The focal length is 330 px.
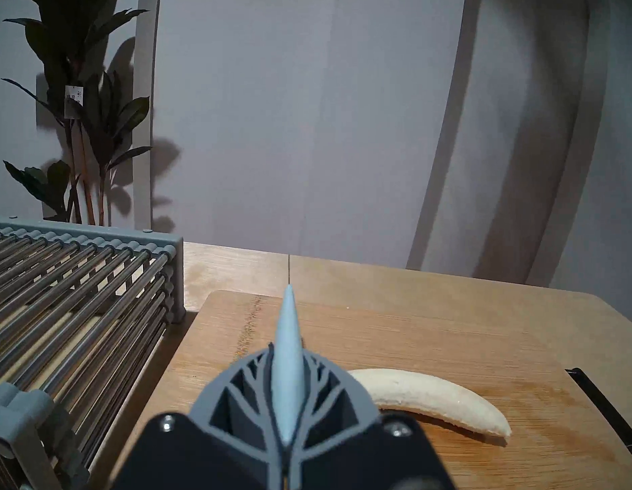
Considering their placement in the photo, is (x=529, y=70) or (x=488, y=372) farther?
(x=529, y=70)

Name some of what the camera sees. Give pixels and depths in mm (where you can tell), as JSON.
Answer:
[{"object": "banana", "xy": [435, 399], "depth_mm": 218}, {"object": "handle", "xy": [289, 353]}]

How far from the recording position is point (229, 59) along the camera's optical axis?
4.631 ft

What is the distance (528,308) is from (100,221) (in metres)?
1.571

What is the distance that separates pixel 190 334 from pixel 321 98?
1424 mm

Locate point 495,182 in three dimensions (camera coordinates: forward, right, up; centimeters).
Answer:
(164.9, 91.1, 31.9)

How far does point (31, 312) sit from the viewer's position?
0.539 ft

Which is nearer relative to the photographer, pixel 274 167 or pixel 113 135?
pixel 113 135

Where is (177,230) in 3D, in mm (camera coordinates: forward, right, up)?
(1654, -719, 82)

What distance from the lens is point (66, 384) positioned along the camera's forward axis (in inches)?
5.53

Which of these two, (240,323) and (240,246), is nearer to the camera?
(240,323)

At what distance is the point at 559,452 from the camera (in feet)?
0.667

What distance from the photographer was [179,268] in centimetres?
29.5

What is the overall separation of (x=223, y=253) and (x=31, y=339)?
35.6cm

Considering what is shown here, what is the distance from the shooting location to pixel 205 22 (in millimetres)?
1355

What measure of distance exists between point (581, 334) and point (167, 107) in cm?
167.7

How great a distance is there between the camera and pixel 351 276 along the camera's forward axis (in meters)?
0.490

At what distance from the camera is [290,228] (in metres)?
1.672
